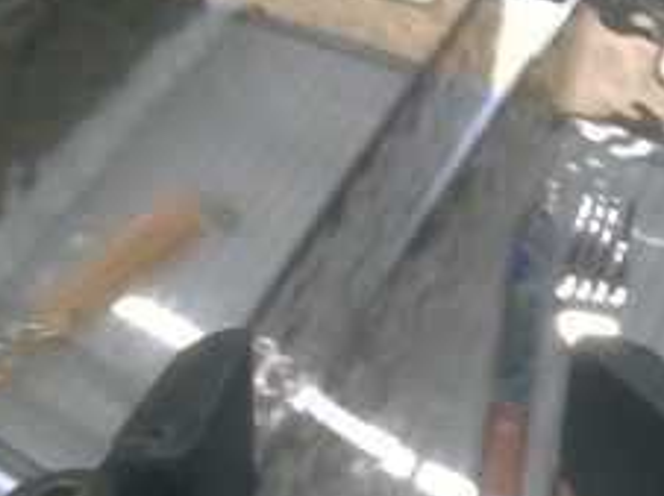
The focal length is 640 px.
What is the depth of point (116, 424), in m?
0.250
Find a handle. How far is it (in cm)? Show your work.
Position in the image: (163, 224)
Endpoints: (41, 321), (193, 200)
Size in the image = √((193 − 41)² + (321 − 200)²) = 194 px
Physical size ≈ 8.2 cm
Depth = focal length × physical size ÷ size in the image = 640 × 8.2 ÷ 194 = 27.1 cm
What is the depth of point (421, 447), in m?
0.236
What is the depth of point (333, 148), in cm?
30.4
